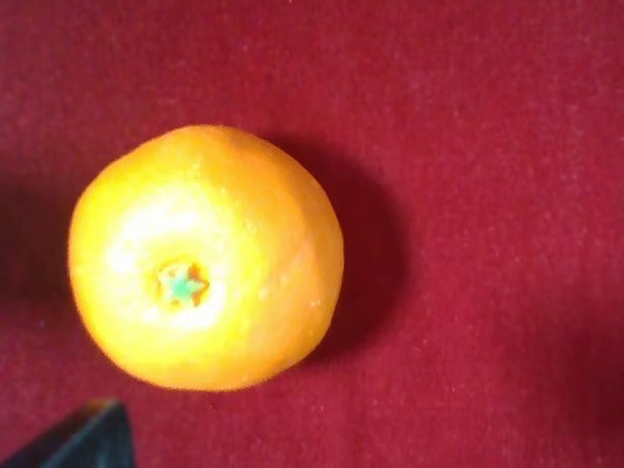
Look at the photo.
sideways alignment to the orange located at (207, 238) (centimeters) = 5.6 to the left
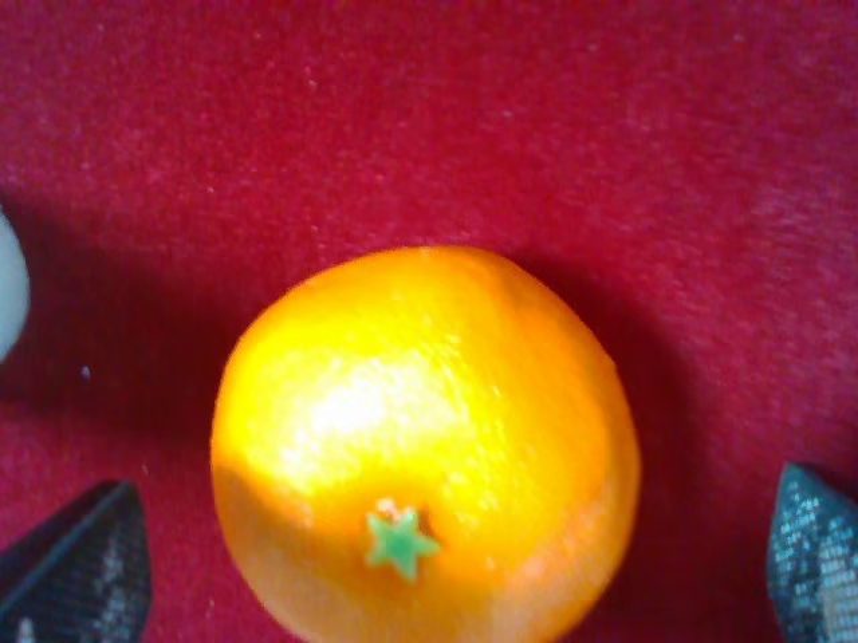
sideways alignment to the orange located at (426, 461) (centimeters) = 0.5 to the left
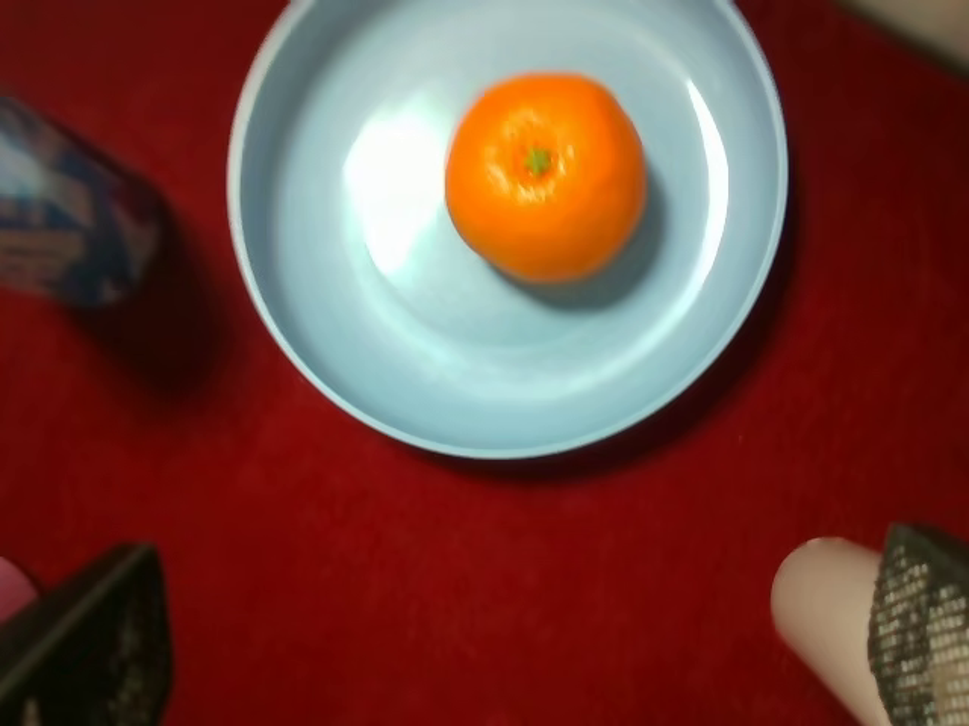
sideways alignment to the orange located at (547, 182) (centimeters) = 1.9 to the right
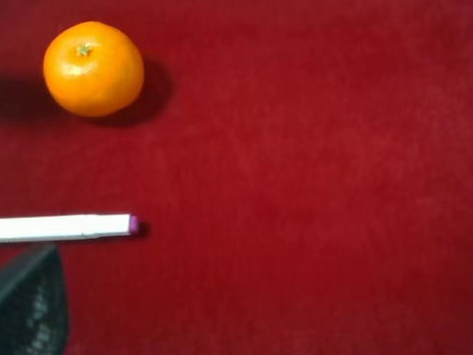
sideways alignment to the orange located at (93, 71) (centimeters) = 13.4 to the left
